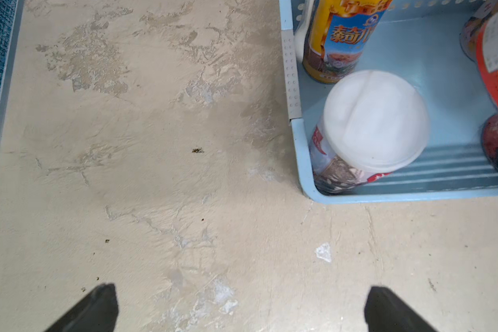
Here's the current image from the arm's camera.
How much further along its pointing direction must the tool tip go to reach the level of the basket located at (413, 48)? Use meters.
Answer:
0.260 meters
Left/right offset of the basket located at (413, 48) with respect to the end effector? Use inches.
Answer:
7.7 inches right
